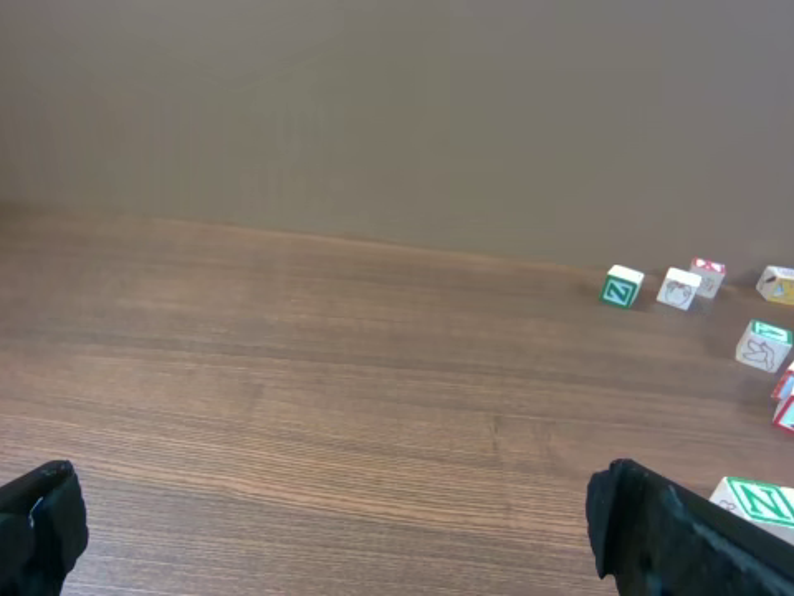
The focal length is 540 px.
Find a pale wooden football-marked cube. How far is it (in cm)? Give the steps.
Pixel: (765, 345)
Edges: (757, 366), (771, 325)
Span in the image = sqrt((771 - 757)^2 + (366 - 325)^2) = 43 px
Actual span: about 3.7 cm
Depth = focal length * actual span / span in the image = 540 * 3.7 / 43 = 46.5 cm
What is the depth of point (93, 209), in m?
0.648
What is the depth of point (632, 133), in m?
0.545
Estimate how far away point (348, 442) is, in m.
0.345
